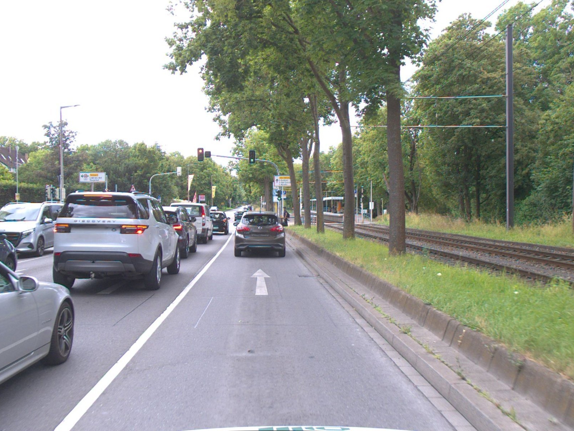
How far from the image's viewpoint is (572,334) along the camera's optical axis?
182 inches

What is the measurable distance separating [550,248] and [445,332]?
18376 millimetres

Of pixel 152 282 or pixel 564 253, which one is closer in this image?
pixel 152 282

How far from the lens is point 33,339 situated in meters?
5.01

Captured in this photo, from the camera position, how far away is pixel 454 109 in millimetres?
37617

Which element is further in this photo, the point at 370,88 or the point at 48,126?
the point at 48,126

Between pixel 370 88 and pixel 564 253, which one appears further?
pixel 564 253

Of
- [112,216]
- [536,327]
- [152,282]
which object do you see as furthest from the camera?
[152,282]

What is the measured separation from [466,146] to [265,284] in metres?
30.3

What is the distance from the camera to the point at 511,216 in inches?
1270

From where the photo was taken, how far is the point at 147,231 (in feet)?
35.2

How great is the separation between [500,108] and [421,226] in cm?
1114

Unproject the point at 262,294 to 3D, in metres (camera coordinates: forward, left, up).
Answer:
(10.81, 0.46, -1.40)

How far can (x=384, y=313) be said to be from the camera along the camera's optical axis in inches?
314

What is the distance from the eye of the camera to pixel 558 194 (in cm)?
3191

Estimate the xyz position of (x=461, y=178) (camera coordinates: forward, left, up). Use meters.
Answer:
(40.22, -12.02, 2.44)

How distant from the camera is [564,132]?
30.4 m

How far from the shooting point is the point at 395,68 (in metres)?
12.8

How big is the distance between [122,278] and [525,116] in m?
32.5

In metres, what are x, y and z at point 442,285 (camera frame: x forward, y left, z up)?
(7.87, -2.10, -0.90)

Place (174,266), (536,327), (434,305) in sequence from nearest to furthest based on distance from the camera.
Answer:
1. (536,327)
2. (434,305)
3. (174,266)

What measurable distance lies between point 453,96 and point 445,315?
113ft

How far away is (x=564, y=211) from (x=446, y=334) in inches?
1055
